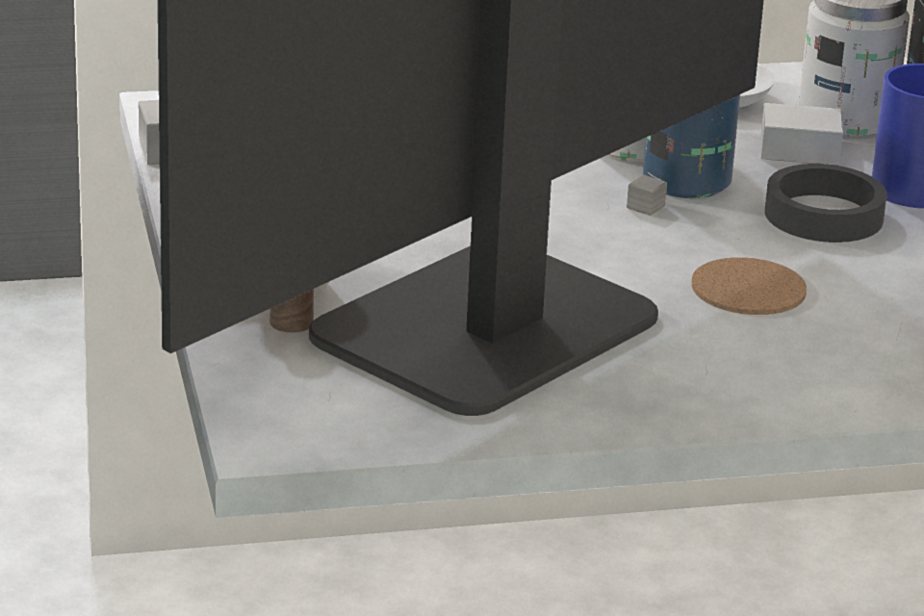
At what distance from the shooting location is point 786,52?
2.759 meters

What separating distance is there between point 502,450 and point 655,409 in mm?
123

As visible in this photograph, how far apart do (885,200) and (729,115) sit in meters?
0.139

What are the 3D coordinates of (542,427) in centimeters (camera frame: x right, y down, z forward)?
(5.4, 8.1, 177.1)

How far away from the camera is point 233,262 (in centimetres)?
165.1

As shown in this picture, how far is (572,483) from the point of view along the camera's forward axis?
175.3cm

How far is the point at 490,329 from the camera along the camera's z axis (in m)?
1.848

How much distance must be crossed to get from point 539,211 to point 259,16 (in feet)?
1.062

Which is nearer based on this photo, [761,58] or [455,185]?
[455,185]

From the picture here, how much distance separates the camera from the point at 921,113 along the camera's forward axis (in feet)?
6.775

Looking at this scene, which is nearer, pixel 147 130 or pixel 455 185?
pixel 455 185

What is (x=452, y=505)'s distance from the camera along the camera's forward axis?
2.938 meters

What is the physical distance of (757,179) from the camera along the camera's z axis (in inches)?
84.18

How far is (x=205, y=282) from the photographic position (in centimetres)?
163.7

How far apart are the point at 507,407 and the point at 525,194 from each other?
149 millimetres

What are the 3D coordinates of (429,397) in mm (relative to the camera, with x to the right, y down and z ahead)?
(-22, 61, 1790)
